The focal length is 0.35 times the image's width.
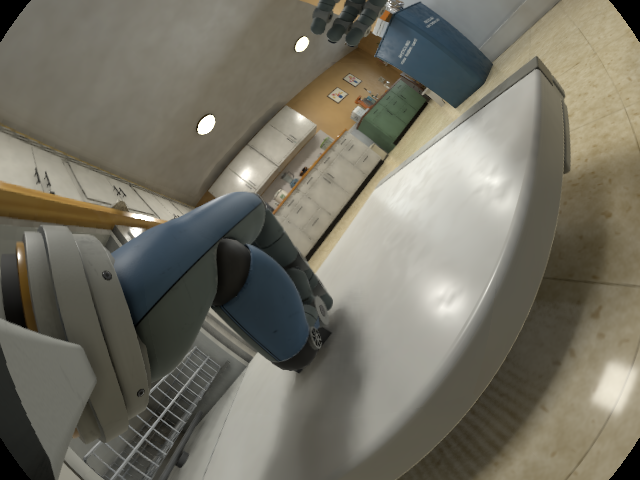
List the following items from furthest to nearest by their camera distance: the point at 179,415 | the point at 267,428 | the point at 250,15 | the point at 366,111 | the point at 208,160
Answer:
the point at 366,111
the point at 208,160
the point at 250,15
the point at 179,415
the point at 267,428

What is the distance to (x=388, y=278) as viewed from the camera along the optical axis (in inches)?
7.90

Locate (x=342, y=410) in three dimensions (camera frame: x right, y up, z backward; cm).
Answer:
(1.5, -11.0, -11.7)

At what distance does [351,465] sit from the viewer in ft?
0.24

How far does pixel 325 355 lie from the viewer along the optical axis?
205 millimetres

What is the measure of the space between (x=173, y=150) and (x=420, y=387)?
329.2cm

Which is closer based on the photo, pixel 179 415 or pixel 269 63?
pixel 179 415

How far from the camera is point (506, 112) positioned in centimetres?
14.4

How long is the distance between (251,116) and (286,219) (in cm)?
199.7

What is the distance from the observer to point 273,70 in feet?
9.51

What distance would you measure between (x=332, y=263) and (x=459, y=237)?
0.39 meters

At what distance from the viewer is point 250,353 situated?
66.1 cm

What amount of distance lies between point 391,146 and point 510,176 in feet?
14.77

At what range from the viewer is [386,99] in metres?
3.86

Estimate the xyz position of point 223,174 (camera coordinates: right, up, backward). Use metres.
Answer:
(-1.727, 1.172, -3.691)

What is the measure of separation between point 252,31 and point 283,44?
815 millimetres

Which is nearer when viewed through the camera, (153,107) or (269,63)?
(153,107)

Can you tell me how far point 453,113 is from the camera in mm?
1176

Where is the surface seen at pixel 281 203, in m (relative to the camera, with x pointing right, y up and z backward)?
(-0.599, 0.568, -3.463)

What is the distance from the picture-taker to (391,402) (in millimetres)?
91

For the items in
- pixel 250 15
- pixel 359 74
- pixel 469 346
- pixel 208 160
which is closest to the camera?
pixel 469 346

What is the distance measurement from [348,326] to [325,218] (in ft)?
11.04

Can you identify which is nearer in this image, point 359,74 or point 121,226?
point 121,226
